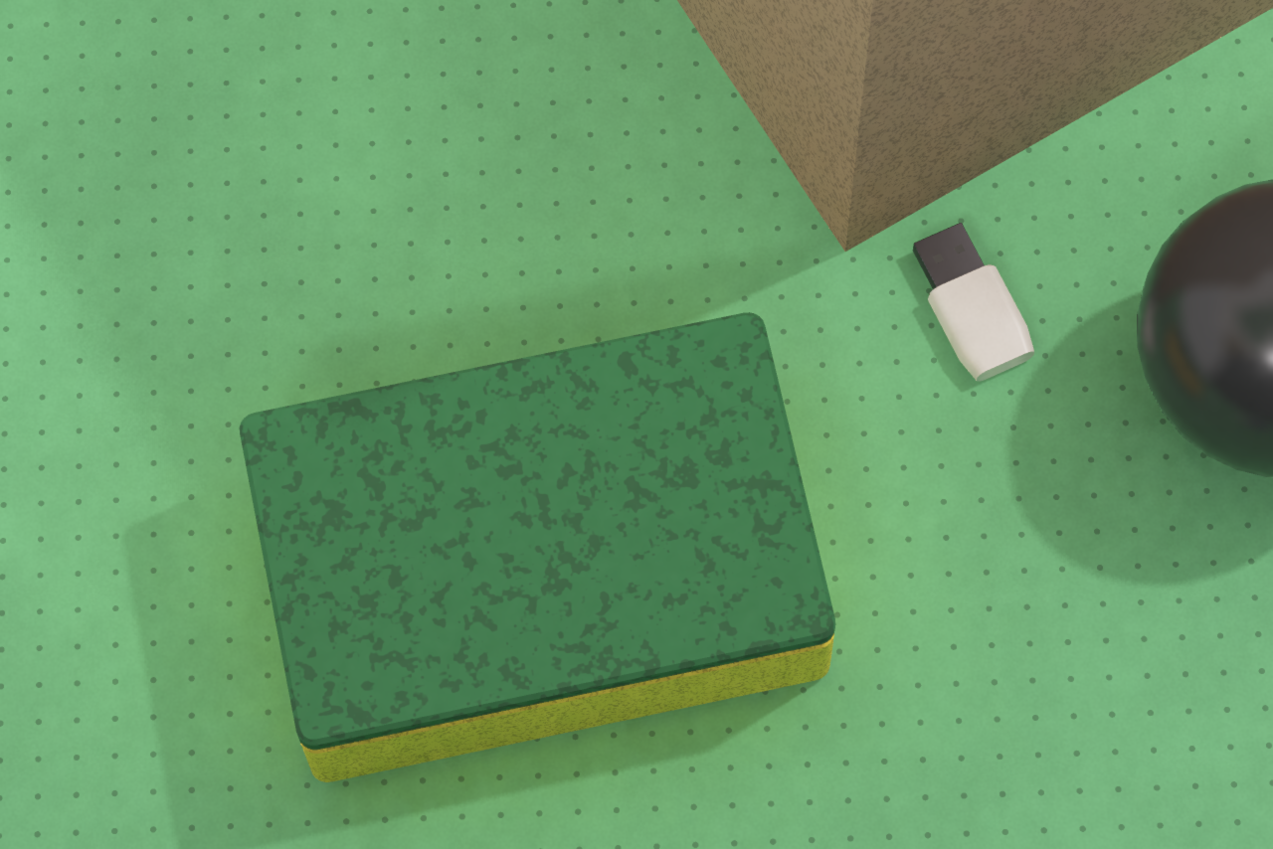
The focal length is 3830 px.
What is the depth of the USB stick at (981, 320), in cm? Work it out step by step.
True size ≈ 3.5 cm
Endpoints: (936, 233), (1007, 369)
Size in the image = √((1007 − 936)² + (369 − 233)²) = 153 px
Distance from the camera = focal length × true size ÷ size in the image = 3830 × 3.5 ÷ 153 = 87.6 cm
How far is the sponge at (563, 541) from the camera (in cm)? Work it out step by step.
True size ≈ 11.3 cm
Endpoints: (271, 601), (804, 492)
Size in the image = √((804 − 271)² + (601 − 492)²) = 544 px
Distance from the camera = focal length × true size ÷ size in the image = 3830 × 11.3 ÷ 544 = 79.6 cm
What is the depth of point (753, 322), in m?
0.813
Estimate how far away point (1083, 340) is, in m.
0.849
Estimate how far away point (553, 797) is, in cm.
81.7
